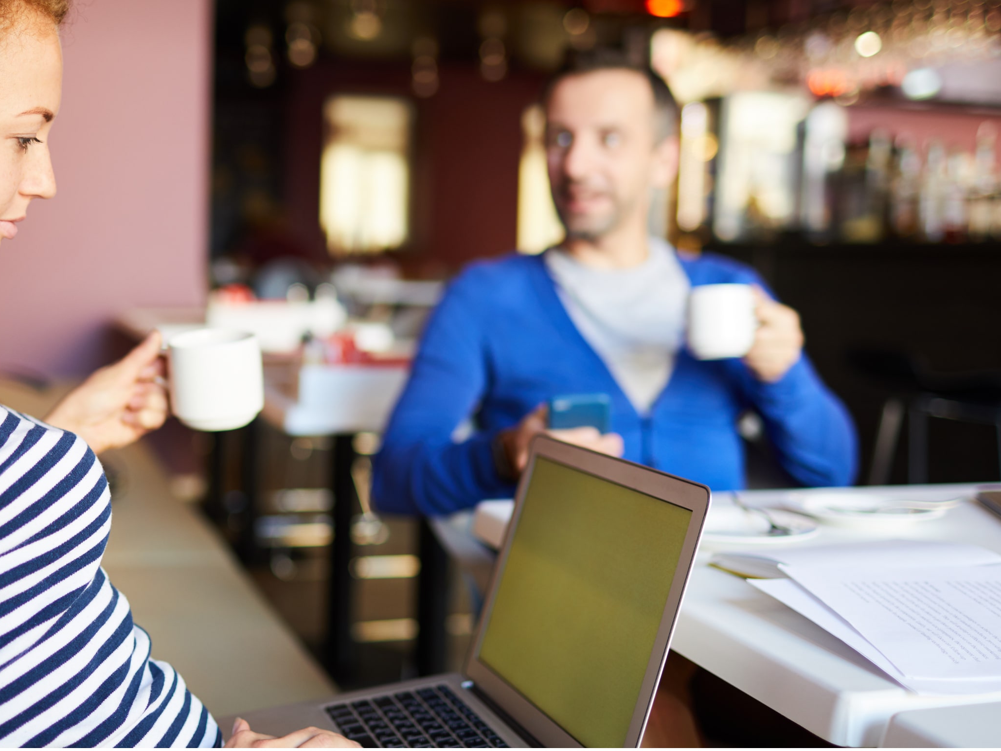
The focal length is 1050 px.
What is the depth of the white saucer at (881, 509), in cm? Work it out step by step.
Edge pixels: (783, 502), (946, 512)
Physical size ≈ 18.5 cm
Size in the image = √((946 − 783)² + (512 − 502)²) = 163 px
Depth = focal length × physical size / size in the image = 1050 × 18.5 / 163 = 119.2 cm
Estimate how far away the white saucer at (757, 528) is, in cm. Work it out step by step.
Edge pixels: (704, 521), (819, 528)
Physical size ≈ 12.5 cm
Size in the image = √((819 − 704)² + (528 − 521)²) = 115 px
Depth = focal length × physical size / size in the image = 1050 × 12.5 / 115 = 114.1 cm
